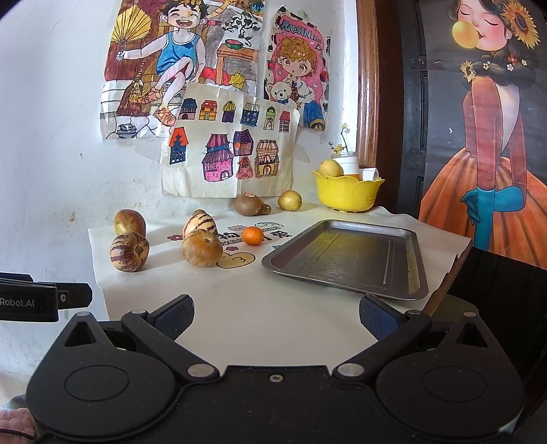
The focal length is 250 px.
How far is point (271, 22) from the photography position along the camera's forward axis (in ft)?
1.719

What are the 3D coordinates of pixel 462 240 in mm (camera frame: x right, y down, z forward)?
(449, 13, 498)

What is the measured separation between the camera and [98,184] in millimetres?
406

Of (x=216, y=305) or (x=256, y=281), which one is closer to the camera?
(x=216, y=305)

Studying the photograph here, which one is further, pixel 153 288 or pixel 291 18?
pixel 291 18

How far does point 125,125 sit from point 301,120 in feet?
1.577

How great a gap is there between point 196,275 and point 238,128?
1.339ft

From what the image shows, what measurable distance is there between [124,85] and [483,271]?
1.176 m

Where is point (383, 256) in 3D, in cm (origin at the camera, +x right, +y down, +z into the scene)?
(16.8, 3.4, 37.7)

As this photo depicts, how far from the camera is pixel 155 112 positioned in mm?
440

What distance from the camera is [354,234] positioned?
49.3 centimetres

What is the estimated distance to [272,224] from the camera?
54.0 centimetres

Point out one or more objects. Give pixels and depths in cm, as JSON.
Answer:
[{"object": "white cup", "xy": [349, 163], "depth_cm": 65.9}, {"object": "woman", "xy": [485, 137], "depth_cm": 61.2}, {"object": "metal tray", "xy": [349, 258], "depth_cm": 37.3}, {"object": "kiwi", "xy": [248, 204], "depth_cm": 57.1}, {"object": "pale fruit", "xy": [331, 168], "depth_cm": 63.6}, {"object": "yellow-green fruit", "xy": [290, 200], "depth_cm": 64.8}]

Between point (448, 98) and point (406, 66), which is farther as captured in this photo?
point (406, 66)

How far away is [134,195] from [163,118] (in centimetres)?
17.2

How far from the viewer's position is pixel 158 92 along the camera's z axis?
427 millimetres

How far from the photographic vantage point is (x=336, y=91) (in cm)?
74.7

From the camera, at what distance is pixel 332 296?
0.262 meters
